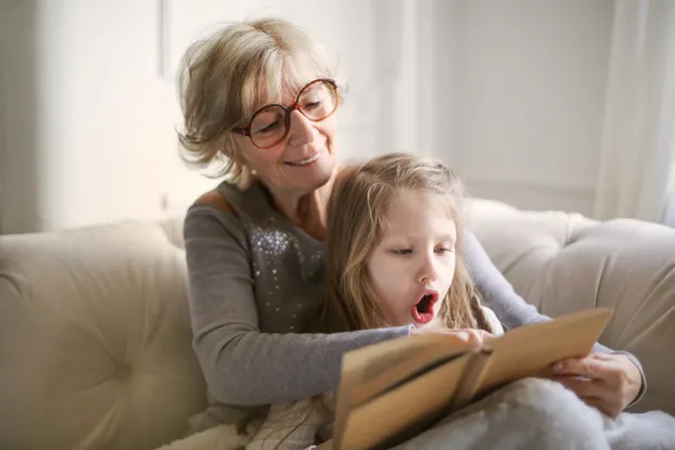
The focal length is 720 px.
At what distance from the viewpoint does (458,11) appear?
7.61ft

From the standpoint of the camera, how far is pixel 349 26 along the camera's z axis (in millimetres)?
2143

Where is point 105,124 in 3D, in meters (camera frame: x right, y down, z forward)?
(-0.51, -0.22, 1.57)

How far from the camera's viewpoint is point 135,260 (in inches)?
54.4

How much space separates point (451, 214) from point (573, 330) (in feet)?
1.08

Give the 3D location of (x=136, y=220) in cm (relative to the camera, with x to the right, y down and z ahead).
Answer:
(-42, -1, 151)

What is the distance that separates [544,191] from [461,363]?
144 centimetres

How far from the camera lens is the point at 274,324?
1.26 m

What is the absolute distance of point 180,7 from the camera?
5.55 ft

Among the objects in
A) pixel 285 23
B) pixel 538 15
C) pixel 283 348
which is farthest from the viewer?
pixel 538 15

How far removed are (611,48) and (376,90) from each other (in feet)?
2.40

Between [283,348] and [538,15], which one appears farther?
[538,15]

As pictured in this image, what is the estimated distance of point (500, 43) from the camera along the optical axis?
222 cm

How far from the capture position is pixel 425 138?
7.84ft

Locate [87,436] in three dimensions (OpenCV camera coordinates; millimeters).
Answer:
(-442, 374, 1269)

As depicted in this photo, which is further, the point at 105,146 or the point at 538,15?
the point at 538,15

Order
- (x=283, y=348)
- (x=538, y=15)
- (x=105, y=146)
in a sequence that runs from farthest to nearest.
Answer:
(x=538, y=15), (x=105, y=146), (x=283, y=348)

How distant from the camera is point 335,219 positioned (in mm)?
1204

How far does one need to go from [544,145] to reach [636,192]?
46 centimetres

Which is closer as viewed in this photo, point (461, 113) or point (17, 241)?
point (17, 241)

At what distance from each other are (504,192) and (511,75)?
1.19 feet

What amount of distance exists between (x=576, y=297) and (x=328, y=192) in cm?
51

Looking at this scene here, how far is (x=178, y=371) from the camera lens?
1.37m
